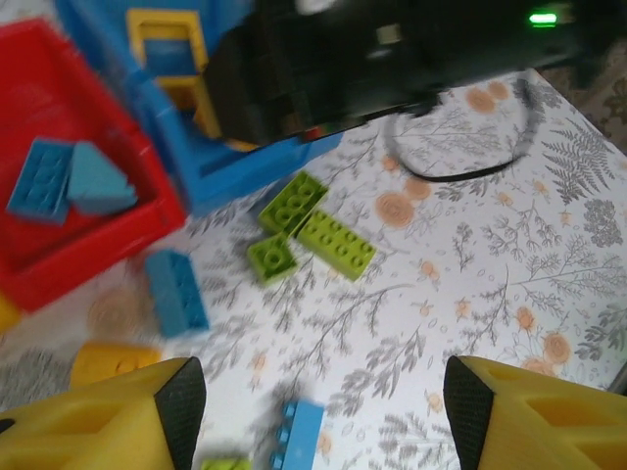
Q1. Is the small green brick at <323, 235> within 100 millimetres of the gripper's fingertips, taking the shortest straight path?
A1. no

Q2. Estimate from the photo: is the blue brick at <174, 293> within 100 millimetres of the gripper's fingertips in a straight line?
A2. no

